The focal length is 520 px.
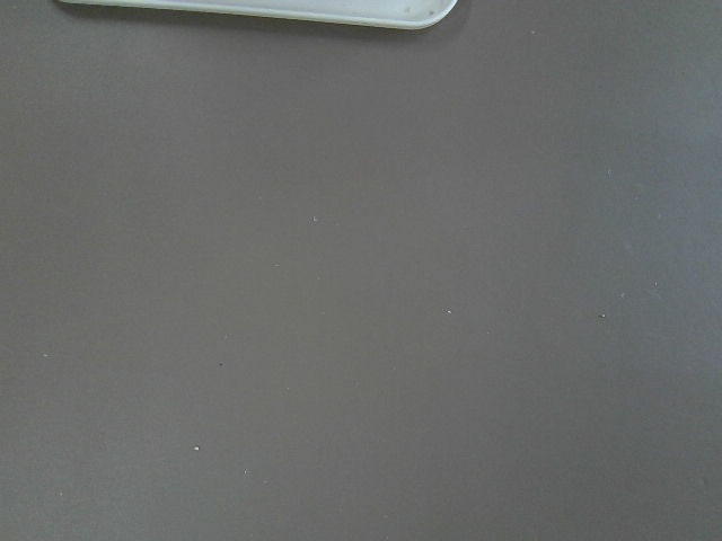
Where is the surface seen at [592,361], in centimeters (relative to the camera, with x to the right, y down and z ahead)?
(16.2, 6.1, 36.7)

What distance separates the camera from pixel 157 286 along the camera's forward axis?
36.9cm

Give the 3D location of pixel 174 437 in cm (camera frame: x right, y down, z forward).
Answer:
(-13.1, 11.5, 36.7)

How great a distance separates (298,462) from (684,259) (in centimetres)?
30.6

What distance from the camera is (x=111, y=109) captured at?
14.56 inches

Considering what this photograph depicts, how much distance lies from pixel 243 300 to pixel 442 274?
5.56 inches

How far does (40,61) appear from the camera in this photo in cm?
37.0

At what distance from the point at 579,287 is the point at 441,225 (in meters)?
0.106

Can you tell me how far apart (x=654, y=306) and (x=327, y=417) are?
0.242 metres

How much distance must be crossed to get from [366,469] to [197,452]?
118mm

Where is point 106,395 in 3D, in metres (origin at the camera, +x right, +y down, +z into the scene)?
(-0.179, 0.085, 0.368)

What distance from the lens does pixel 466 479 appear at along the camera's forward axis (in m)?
0.366

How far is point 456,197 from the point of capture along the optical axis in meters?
0.369

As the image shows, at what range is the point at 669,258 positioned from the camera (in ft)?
1.207

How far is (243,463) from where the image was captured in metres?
0.367

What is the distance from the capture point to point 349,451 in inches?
14.44

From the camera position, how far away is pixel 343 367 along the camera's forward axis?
1.206 feet

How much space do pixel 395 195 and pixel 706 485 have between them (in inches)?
11.77
